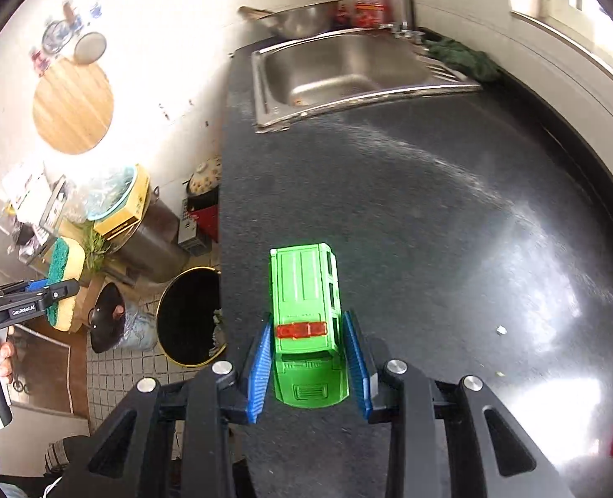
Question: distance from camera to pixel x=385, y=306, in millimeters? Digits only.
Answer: 190

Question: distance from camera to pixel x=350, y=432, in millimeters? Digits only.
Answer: 150

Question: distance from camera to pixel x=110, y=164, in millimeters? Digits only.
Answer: 954

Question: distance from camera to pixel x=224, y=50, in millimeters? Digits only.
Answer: 700

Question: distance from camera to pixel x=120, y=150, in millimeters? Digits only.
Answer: 922

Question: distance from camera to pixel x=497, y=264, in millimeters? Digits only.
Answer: 179

